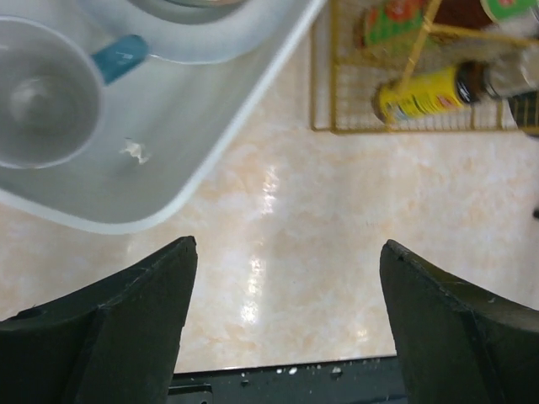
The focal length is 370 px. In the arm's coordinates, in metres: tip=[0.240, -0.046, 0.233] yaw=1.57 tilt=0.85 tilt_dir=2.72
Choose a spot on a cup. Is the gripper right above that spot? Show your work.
Cup: at (14, 82)
Spot straight below the gripper: (187, 198)
Offset right in the picture ≈ -0.128 m
Offset up in the picture ≈ 0.096 m
Picture right, in the arm's axes = (cos(yaw), sin(yaw)) = (cos(1.57), sin(1.57)) = (0.001, 1.000)
Picture up, in the arm's axes = (-sin(yaw), cos(yaw)) = (-1.000, 0.001)
Move = offset right × picture right + offset up × picture up = -0.128 × (0.001, 1.000) + 0.096 × (-1.000, 0.001) = (-0.096, -0.128) m
Goal = tip + move = (0.240, -0.046) + (-0.096, -0.128) = (0.144, -0.174) m
Distance to move = √((-0.096)² + (-0.128)²) = 0.160 m
Lined up (within 0.02 m)? 0.160 ≥ 0.02, so no
